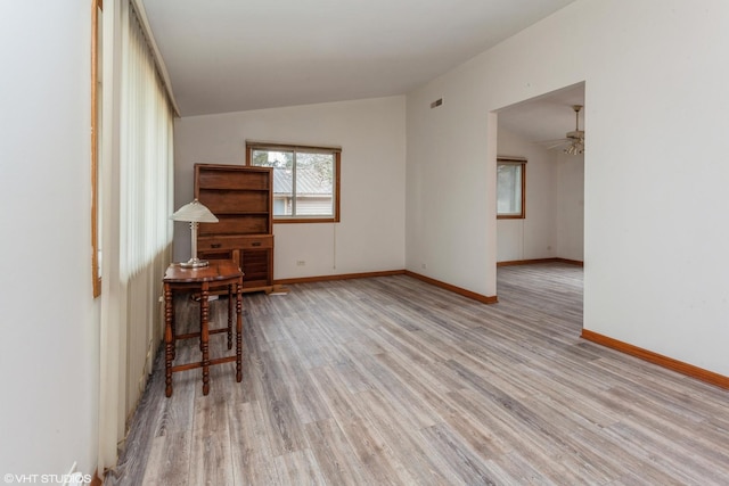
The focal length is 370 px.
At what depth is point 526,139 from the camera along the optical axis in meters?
7.81

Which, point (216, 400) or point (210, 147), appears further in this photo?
point (210, 147)

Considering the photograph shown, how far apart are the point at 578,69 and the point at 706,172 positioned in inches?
55.4

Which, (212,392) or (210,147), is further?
(210,147)

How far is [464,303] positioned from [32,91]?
4309 millimetres

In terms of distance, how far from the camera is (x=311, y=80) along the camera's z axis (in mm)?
4430

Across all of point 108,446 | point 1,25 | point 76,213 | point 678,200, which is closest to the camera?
point 1,25

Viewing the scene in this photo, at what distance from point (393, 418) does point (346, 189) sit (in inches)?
175

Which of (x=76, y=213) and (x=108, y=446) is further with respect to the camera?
(x=108, y=446)

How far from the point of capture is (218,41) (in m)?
2.98

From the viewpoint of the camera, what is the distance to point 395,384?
2.48 m

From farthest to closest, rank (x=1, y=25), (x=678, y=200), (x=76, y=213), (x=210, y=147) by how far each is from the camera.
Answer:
(x=210, y=147) > (x=678, y=200) > (x=76, y=213) > (x=1, y=25)

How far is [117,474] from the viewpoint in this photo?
1610mm

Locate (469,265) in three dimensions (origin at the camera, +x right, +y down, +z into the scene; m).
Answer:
(1.37, 0.30, 4.83)

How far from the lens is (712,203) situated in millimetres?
2486

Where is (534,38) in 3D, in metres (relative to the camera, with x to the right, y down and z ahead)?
(1.72, -2.07, 3.74)

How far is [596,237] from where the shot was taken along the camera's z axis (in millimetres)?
3262

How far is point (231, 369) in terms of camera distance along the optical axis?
2703mm

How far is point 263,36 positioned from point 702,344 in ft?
13.1

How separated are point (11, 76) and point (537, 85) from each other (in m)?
4.01

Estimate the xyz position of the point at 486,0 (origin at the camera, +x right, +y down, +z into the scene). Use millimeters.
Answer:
(1032, -2045, 3127)

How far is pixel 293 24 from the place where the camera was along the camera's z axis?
2.91 metres

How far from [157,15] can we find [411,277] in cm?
482
